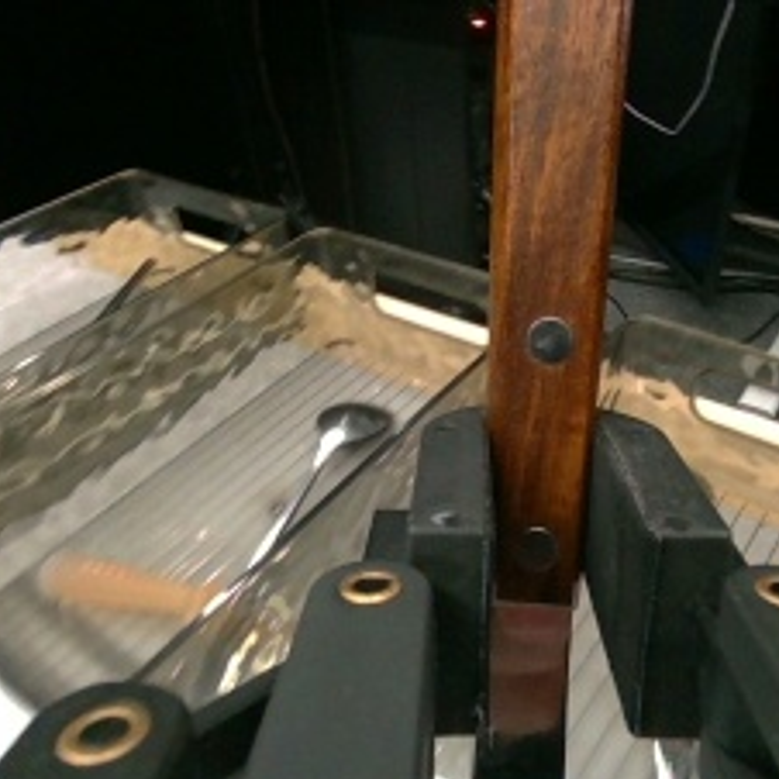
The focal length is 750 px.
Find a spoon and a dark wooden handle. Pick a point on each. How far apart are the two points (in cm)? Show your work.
Spoon: pixel (353, 422), depth ≈ 39.6 cm
Dark wooden handle: pixel (560, 36), depth ≈ 7.7 cm
Gap across the image ≈ 8.0 cm
Depth gap = 39.6 - 7.7 = 31.9 cm
Distance = √(gap across the image² + depth gap²) = √(8.0² + 31.9²) = 32.9 cm
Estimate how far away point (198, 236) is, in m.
0.551
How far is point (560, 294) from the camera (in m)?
0.086
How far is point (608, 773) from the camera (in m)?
0.255
